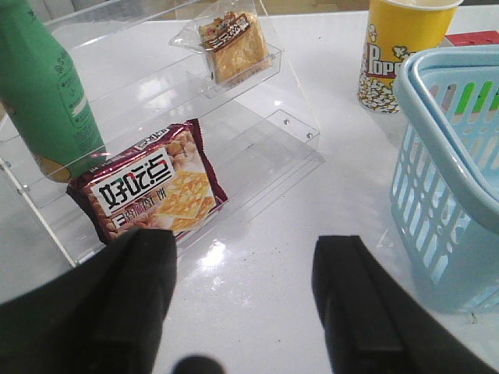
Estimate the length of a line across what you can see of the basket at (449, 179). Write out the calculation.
Physical size ≈ 25.9 cm
Edges: (444, 48), (444, 310)
Apparent size = 310 − 48 = 262 px
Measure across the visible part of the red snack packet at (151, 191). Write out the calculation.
Physical size ≈ 13.7 cm
Edges: (93, 221), (209, 163)
Apparent size = √((209 − 93)² + (221 − 163)²) = 130 px
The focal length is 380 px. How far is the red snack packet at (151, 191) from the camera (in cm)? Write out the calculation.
Depth = focal length × physical size ÷ apparent size = 380 × 13.7 ÷ 130 = 40.0 cm
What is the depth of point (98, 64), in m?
0.730
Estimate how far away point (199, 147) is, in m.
0.423
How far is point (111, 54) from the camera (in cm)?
75.4
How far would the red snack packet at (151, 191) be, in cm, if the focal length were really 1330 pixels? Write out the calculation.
Depth = focal length × physical size ÷ apparent size = 1330 × 13.7 ÷ 130 = 140.2 cm
